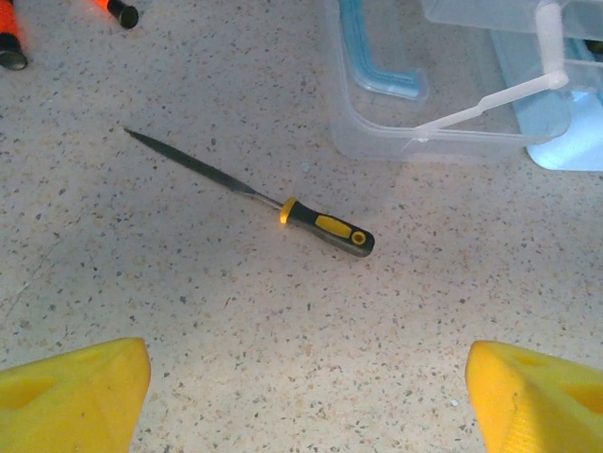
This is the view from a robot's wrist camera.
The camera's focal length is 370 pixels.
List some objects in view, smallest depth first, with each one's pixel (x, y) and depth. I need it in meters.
- clear plastic container: [467, 115]; 0.216 m
- black yellow hand file: [348, 237]; 0.222 m
- orange black tool handle: [350, 238]; 0.222 m

